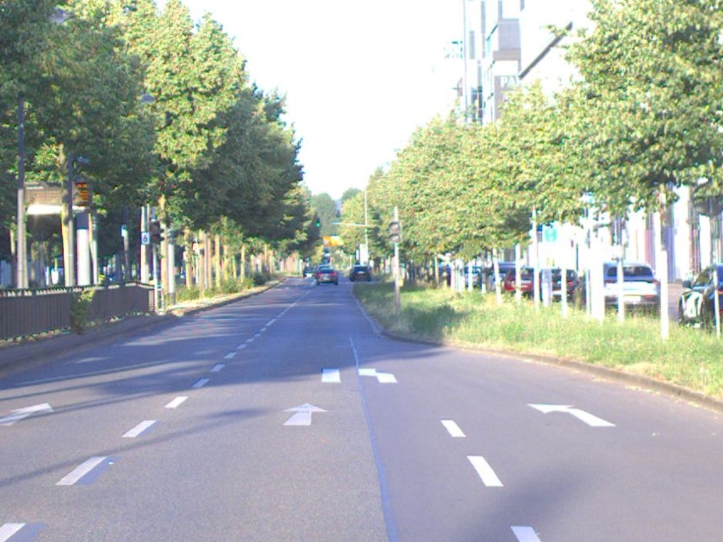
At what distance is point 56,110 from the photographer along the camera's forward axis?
5755 cm

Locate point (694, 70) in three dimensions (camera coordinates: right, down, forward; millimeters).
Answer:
(4500, -2695, 39575)

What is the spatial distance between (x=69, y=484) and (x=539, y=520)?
146 inches

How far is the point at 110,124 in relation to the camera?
57421 mm

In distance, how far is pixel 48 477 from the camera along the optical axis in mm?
20544

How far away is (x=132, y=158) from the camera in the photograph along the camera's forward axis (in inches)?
2765

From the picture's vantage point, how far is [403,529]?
1671cm

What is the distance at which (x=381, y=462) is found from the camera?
72.2 ft

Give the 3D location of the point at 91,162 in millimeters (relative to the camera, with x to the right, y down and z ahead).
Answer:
(-6386, -2536, 68622)

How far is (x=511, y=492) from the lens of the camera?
63.4ft

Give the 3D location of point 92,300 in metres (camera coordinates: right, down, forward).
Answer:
(-5.62, 0.61, 60.66)

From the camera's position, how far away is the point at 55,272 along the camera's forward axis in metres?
58.6

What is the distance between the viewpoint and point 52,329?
5267cm
